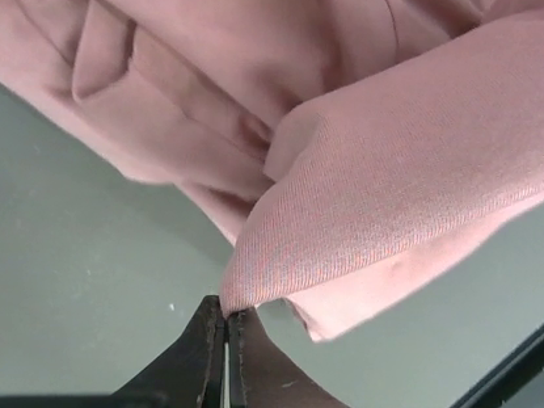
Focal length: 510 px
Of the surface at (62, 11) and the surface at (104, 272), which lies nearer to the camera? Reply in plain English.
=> The surface at (62, 11) sits closer.
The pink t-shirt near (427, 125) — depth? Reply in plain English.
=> Looks like 14.1 centimeters.
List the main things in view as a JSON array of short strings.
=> ["pink fabric garment", "dark gripper jaws", "grey-green surface"]
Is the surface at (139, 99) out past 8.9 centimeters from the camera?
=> Yes
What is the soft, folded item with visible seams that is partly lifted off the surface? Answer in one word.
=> Garment
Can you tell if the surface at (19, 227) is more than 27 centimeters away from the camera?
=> No
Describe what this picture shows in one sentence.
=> A dark gripper pinches the edge of a crumpled pink garment lying on a plain grey-green surface.
